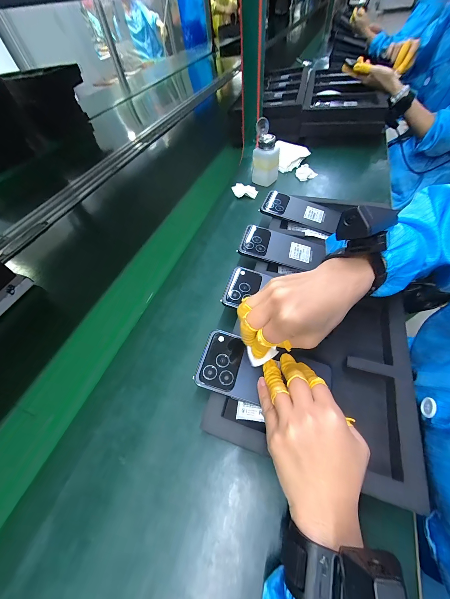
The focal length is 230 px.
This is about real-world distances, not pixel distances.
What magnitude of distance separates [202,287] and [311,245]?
211 millimetres

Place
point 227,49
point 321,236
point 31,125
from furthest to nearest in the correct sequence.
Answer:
point 227,49 → point 31,125 → point 321,236

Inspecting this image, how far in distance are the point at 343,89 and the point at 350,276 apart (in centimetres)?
83.0

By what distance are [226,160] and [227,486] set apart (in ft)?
2.407

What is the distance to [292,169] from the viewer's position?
620 millimetres

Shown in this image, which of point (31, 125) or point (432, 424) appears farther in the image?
point (31, 125)

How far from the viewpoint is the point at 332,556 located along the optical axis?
162mm

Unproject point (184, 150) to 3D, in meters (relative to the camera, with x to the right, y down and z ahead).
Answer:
(-0.287, -1.058, 1.612)

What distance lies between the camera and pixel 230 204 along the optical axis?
543 millimetres

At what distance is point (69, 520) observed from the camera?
24.7cm

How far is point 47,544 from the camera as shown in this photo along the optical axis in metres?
0.237

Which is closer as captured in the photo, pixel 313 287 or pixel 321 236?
pixel 313 287

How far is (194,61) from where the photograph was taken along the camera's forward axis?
1.971 meters

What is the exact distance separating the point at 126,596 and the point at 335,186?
30.06 inches

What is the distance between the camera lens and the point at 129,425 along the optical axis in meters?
0.293

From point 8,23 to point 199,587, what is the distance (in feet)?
8.591

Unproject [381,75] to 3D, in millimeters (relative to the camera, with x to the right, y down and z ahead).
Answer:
(436, -624, 634)

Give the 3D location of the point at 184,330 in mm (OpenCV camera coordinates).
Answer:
(-63, 50, 359)

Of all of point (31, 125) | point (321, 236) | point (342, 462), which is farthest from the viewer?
point (31, 125)

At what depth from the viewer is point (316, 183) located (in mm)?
572

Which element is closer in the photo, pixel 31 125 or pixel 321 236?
pixel 321 236

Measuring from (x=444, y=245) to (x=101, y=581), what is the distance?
0.493 metres

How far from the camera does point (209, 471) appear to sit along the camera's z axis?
0.257m
